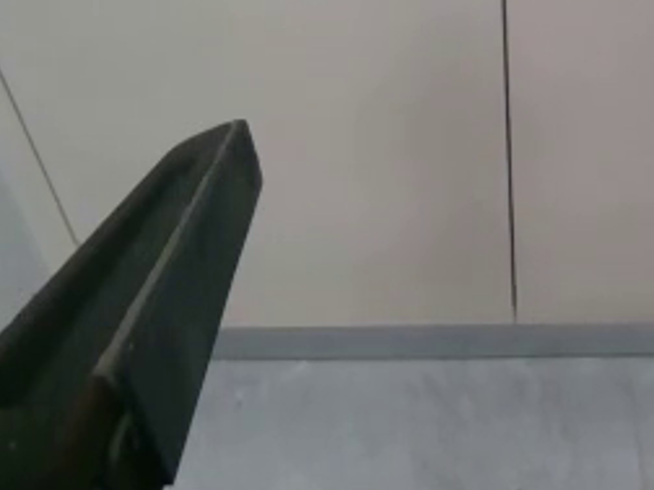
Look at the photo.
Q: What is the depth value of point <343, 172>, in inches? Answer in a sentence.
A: From where the picture was taken, point <343, 172> is about 29.8 inches away.
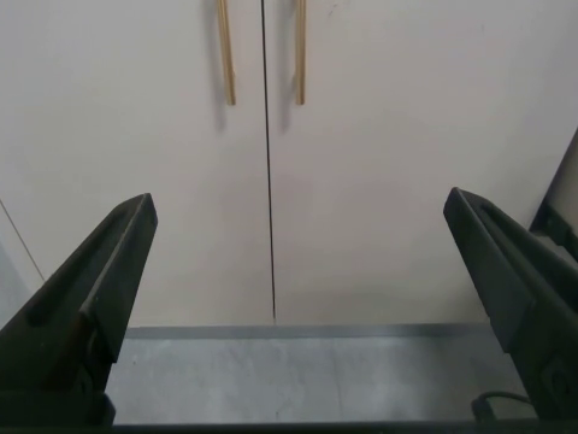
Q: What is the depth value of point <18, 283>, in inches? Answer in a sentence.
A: From where the picture was taken, point <18, 283> is about 25.7 inches away.
